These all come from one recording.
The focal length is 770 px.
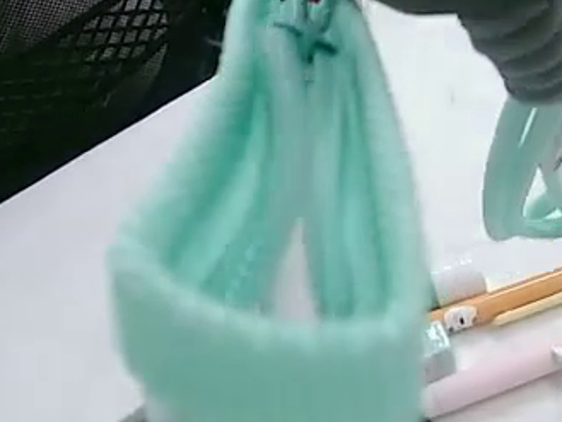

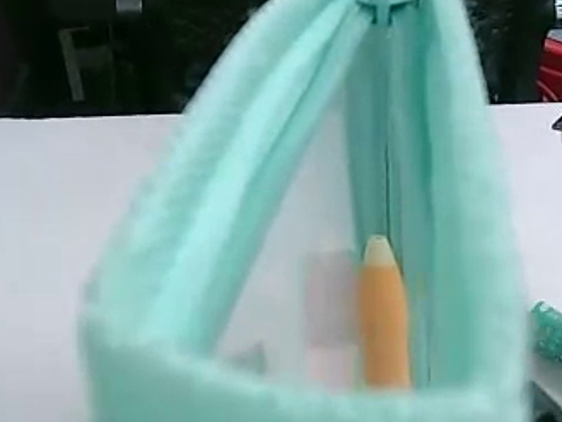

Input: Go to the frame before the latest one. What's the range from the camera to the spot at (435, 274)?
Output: 0.322 meters.
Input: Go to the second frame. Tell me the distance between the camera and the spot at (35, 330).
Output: 0.352 meters.
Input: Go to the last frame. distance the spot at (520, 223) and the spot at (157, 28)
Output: 0.407 meters.
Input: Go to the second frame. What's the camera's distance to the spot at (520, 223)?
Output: 0.412 meters.
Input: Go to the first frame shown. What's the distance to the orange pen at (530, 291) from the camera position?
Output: 0.312 meters.
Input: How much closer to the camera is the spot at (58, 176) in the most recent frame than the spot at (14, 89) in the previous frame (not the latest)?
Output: 0.280 meters.
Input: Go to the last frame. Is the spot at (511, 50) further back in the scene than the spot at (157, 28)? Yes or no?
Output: Yes.
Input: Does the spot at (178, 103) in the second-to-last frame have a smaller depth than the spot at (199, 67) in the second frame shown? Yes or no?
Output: Yes.
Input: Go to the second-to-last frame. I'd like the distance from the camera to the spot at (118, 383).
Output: 0.360 meters.
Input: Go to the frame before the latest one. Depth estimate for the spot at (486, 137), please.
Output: 0.404 meters.
